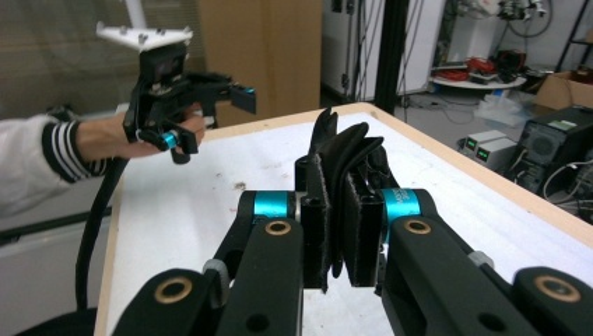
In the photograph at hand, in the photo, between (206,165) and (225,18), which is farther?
(225,18)

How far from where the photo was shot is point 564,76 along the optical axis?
2.136 m

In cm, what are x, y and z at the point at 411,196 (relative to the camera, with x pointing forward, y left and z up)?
(8.8, -3.3, -0.9)

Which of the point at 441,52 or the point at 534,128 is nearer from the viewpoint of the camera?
the point at 534,128

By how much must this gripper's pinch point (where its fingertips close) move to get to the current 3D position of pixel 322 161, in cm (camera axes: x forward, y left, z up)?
(0.3, -0.1, 0.9)

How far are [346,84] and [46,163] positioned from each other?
208.8 cm

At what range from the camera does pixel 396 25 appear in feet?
4.230

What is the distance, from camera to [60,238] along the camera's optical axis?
1.283 meters

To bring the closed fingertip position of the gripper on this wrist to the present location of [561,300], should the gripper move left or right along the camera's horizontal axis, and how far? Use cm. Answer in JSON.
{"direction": "right", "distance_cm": 3.5}

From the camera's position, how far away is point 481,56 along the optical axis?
273.7 centimetres

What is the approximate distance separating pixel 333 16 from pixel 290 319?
2.447 meters

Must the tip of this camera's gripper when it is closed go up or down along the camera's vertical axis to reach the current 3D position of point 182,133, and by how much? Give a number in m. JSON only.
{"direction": "up", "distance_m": 0.038}

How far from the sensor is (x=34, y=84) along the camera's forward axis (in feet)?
6.210

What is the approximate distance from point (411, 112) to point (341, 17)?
0.898 meters

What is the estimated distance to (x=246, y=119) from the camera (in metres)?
2.048

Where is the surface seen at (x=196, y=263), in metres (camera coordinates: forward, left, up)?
(0.339, 0.112, -0.108)

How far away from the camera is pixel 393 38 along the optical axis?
1319mm

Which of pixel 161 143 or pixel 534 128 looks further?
pixel 534 128

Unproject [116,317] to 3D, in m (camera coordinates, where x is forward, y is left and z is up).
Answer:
(0.290, 0.173, -0.144)

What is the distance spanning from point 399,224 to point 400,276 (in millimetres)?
13

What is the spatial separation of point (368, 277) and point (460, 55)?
10.506 ft

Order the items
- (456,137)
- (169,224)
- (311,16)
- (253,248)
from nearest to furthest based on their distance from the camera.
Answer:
(253,248) → (169,224) → (311,16) → (456,137)

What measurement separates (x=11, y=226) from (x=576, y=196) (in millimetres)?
2548

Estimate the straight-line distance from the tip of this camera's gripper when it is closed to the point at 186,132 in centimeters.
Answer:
20.4

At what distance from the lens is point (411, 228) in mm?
70

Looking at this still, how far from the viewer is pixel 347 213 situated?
0.295ft

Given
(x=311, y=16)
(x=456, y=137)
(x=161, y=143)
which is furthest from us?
(x=456, y=137)
